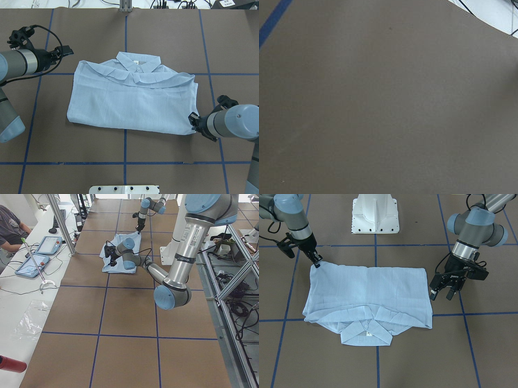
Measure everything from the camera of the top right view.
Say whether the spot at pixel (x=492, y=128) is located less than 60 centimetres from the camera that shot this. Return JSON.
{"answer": true}
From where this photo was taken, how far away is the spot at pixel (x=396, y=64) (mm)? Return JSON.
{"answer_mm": 396}
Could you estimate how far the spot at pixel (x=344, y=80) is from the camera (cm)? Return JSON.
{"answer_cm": 35.6}
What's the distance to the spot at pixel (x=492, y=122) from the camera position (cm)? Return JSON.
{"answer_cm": 41.6}
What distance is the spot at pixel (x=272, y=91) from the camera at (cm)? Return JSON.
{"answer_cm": 31.9}
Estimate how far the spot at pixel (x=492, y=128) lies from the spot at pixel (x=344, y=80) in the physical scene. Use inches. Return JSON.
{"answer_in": 7.9}
